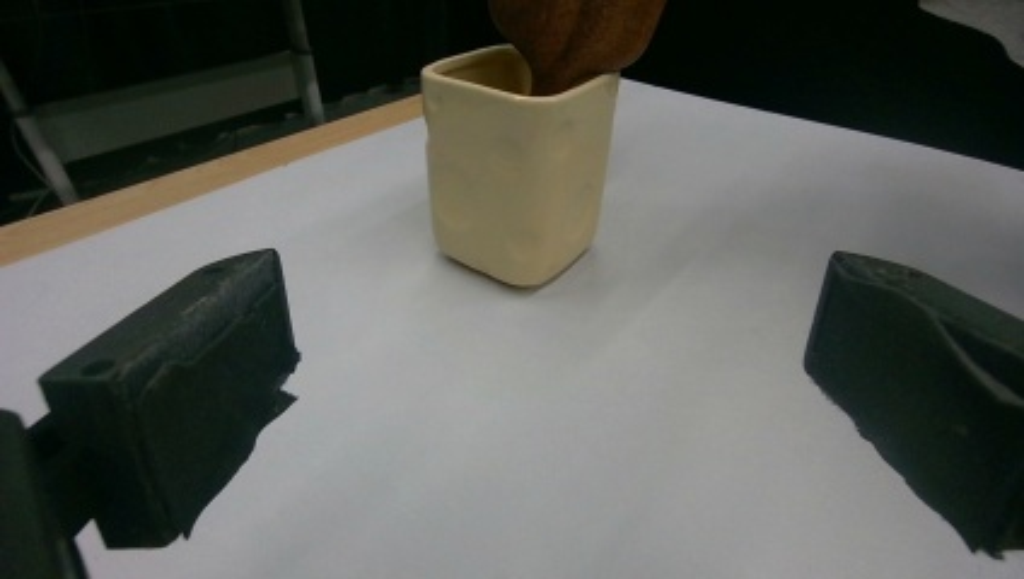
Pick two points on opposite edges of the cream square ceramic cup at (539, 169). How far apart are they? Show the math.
Physical size ≈ 9.8 cm
Opposite edges: (429, 154), (605, 179)
Size in the image = √((605 − 429)² + (179 − 154)²) = 178 px
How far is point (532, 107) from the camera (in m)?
0.226
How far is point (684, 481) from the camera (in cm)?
20.3
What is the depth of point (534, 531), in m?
0.185
